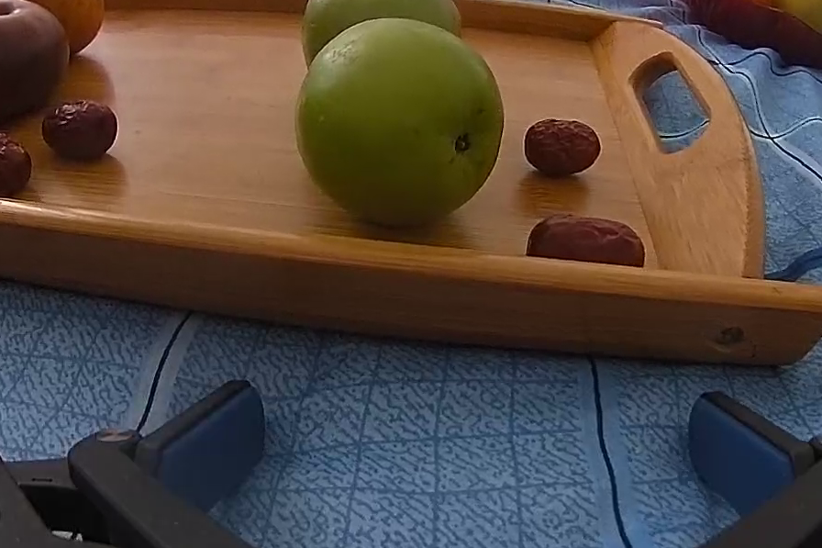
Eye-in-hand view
The width of the green apple at (396, 101) is 5.8 centimetres.
Between the red bowl and the green apple at (396, 101), the more distant from the lens is the red bowl.
